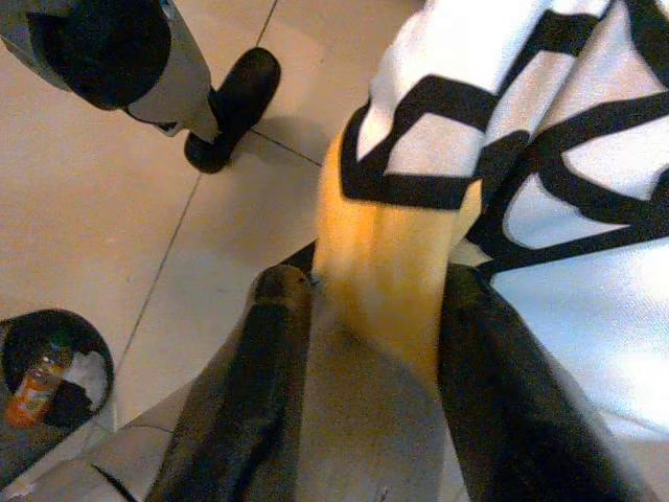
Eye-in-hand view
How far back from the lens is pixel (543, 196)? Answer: It's roughly 9.0cm from the lens.
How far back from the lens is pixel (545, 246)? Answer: It's roughly 9.7cm from the lens.
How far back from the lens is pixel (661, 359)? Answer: It's roughly 9.3cm from the lens.
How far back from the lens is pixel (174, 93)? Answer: It's roughly 32.2cm from the lens.
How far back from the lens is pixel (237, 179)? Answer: It's roughly 61.3cm from the lens.
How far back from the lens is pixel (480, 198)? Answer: It's roughly 8.5cm from the lens.
